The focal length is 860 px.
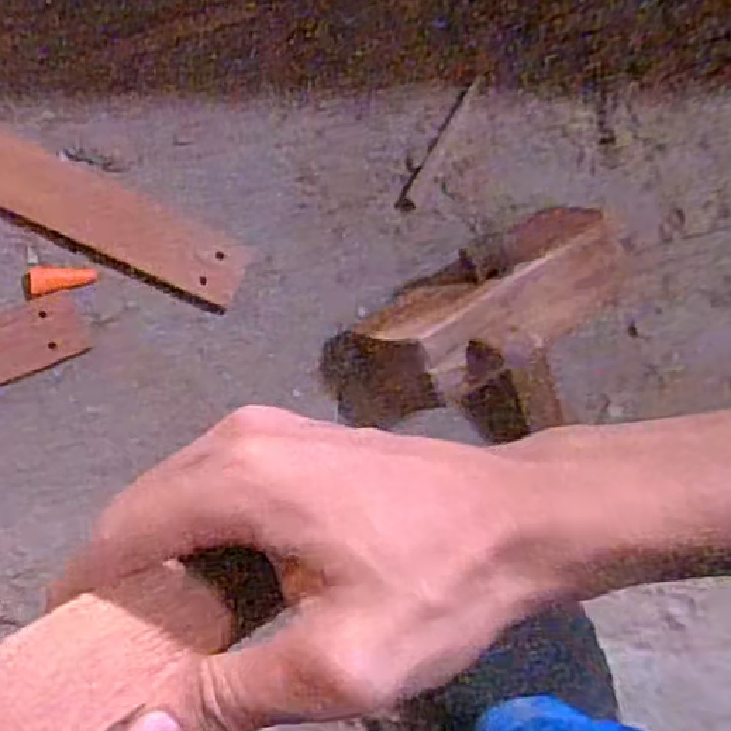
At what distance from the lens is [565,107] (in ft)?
1.740

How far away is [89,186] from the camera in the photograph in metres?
0.452

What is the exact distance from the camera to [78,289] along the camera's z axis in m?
0.445

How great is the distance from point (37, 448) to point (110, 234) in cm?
12.4

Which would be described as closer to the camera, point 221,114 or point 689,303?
point 221,114

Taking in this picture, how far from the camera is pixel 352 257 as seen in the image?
1.639 ft

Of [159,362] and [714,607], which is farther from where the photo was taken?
[714,607]

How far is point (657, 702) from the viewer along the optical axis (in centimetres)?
55.3

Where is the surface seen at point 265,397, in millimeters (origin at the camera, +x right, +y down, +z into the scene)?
(-58, 18, 477)

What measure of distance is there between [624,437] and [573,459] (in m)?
0.015

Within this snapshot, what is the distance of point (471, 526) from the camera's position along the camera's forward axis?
22.8 centimetres

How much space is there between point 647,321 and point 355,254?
0.177m

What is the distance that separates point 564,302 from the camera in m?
0.487

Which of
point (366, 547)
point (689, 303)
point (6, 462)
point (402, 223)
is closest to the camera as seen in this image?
point (366, 547)

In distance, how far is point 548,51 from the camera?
20.44 inches

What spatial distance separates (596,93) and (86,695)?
445 millimetres

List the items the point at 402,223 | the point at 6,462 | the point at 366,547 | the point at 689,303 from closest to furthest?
the point at 366,547 → the point at 6,462 → the point at 402,223 → the point at 689,303

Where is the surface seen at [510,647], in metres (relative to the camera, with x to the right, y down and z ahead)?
(0.079, 0.163, 0.520)

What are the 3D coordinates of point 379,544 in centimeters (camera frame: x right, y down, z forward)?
(0.2, 4.5, 21.9)

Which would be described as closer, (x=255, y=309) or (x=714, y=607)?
(x=255, y=309)

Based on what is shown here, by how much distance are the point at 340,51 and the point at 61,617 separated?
363 millimetres

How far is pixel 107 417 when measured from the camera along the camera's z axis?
452 millimetres

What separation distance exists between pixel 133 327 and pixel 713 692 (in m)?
0.412
